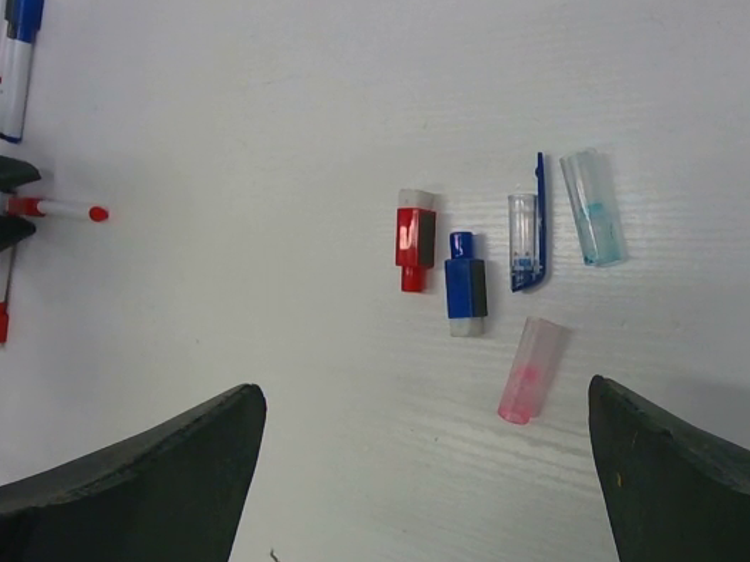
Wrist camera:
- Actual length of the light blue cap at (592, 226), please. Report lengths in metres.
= 0.039
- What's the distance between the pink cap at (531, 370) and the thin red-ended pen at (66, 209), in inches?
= 13.7
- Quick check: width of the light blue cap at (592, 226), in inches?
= 0.6
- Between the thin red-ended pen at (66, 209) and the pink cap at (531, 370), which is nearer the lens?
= pink cap
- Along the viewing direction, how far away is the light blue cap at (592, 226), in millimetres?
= 186
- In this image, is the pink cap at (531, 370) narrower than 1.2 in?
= yes
